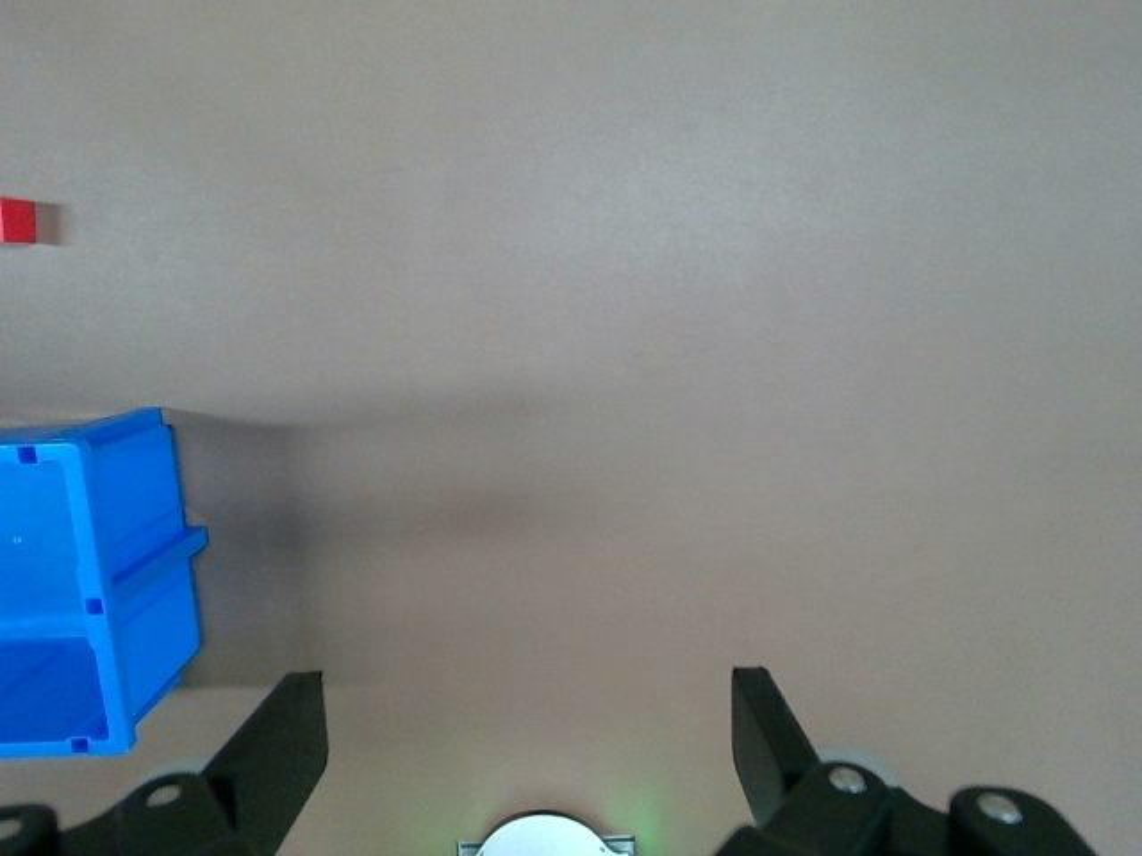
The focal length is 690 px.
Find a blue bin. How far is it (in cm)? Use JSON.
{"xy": [82, 587], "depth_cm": 49.7}
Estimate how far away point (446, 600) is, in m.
0.665
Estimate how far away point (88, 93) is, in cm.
57.1
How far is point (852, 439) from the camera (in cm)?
63.5
